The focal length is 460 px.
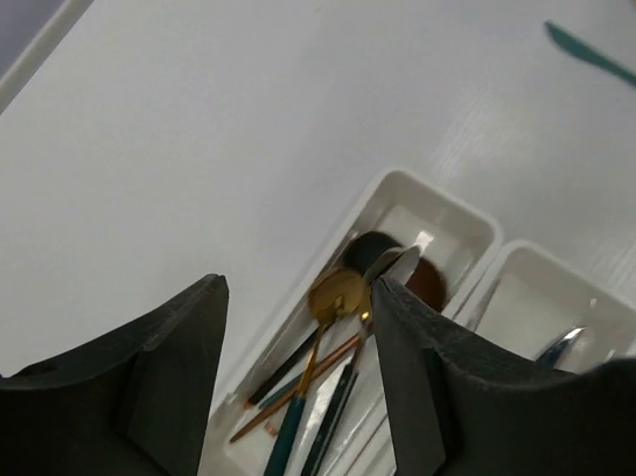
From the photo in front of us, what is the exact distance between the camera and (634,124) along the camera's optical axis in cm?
35.8

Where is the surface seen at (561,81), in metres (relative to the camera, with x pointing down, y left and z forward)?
(-0.131, -0.204, 0.378)

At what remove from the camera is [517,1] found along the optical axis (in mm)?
402

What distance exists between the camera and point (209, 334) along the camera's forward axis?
0.426ft

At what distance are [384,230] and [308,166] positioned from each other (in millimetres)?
91

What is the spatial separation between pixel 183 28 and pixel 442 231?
33.9 cm

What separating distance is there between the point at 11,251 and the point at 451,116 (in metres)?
0.44

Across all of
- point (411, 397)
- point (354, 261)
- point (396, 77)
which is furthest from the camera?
point (396, 77)

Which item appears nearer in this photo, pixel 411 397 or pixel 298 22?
pixel 411 397

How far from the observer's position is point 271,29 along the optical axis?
0.45 m

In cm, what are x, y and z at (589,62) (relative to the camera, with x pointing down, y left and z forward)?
(-14.7, -22.7, 37.7)

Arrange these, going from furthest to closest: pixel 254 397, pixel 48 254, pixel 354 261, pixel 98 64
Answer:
1. pixel 98 64
2. pixel 48 254
3. pixel 254 397
4. pixel 354 261

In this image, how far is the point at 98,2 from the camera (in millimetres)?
504

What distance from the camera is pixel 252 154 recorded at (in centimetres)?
41.9

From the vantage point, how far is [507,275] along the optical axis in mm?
342

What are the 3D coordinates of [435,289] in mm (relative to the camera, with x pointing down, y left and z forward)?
(35, -79, 307)

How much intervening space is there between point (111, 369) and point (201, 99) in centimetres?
41.2

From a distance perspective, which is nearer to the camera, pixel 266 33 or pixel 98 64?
pixel 266 33

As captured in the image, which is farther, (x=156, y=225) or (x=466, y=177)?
(x=156, y=225)

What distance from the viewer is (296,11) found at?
0.45 metres

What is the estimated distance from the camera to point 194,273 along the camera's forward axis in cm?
40.4

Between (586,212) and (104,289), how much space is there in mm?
415

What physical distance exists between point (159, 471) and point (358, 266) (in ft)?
0.82
